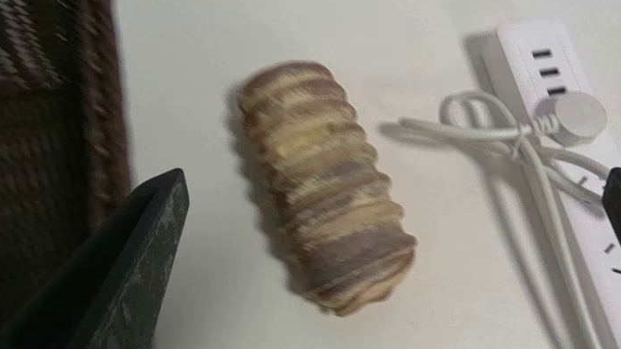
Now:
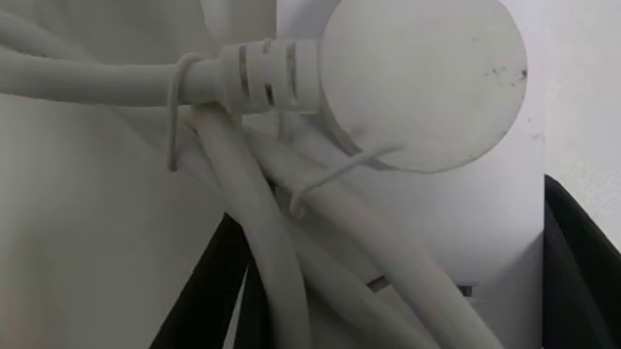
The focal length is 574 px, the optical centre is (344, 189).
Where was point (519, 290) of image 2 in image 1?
[598, 196]
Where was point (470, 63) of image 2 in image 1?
[582, 128]
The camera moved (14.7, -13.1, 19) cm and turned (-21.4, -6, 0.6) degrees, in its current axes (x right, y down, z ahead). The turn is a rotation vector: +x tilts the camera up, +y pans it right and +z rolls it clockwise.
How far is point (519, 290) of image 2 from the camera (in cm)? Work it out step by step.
Match in image 1: (598, 196)
Lens distortion: small
Corrected for the turn = (598, 196) rotated by (21.4, 6, -0.6) degrees = (695, -38)
Disparity in y = -38 - 290 = -328 px
Pixels from centre = -38 - 189 = -227 px
Depth = (focal length * move down - pixels from centre * move ahead) / disparity = (574 * (-13.1) - (-227) * 19) / (-328) = (-7519.4 - (-4313)) / (-328) = -3206.4 / (-328) = 9.8 cm
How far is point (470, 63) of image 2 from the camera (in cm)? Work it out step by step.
Match in image 1: (582, 128)
Lens distortion: small
Corrected for the turn = (582, 128) rotated by (21.4, 6, -0.6) degrees = (690, -124)
Disparity in x = 690 - 470 = 220 px
Pixels from centre = 690 - 344 = 346 px
Depth = (focal length * move right - pixels from centre * move ahead) / disparity = (574 * 14.7 - 346 * 19) / 220 = (8437.8 - 6574) / 220 = 1863.8 / 220 = 8.5 cm
